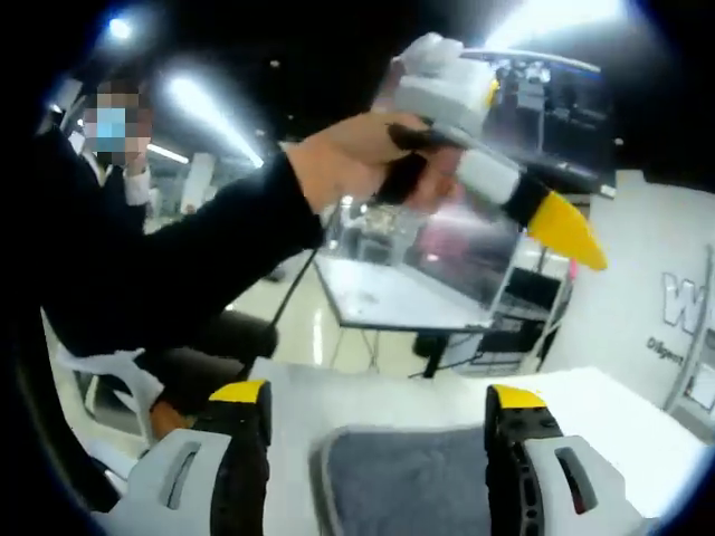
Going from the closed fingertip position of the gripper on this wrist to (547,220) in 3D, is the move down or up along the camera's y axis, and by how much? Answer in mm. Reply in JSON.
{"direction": "up", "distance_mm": 85}

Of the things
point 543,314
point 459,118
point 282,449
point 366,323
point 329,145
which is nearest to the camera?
point 459,118

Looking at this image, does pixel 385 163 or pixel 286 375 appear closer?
pixel 385 163

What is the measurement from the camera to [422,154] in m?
0.150

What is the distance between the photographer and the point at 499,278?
0.358 metres

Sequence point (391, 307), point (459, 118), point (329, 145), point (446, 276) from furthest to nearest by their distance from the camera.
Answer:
point (446, 276)
point (391, 307)
point (329, 145)
point (459, 118)

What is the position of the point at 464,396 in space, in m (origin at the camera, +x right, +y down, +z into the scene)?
(0.159, 0.208, 0.357)

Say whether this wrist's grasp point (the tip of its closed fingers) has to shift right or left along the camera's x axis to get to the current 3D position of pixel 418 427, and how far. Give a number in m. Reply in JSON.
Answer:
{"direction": "right", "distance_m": 0.048}

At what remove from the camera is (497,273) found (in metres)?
0.365

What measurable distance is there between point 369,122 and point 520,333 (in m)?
2.491

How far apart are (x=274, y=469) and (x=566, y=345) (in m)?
2.812

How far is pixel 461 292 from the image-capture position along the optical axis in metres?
0.432

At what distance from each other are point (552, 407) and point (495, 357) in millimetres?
1961

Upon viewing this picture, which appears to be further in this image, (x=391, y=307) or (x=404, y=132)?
(x=391, y=307)

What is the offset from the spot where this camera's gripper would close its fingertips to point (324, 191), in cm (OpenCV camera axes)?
(-4.9, -12.2, 4.4)

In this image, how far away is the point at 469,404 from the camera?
0.334 m

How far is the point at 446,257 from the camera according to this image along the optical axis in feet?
1.642

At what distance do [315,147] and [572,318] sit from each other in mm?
2818

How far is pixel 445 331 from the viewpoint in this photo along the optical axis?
1.064ft

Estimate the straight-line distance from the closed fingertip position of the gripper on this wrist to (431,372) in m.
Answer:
0.500

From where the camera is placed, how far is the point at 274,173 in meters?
0.157

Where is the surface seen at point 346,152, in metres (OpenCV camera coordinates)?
(-0.019, -0.090, 0.152)

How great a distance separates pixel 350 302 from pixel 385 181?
0.182 meters

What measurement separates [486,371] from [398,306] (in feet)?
7.320

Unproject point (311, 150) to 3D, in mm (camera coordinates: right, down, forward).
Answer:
(-46, -94, 152)

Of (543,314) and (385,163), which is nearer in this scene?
(385,163)

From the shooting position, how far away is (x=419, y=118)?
0.453 feet
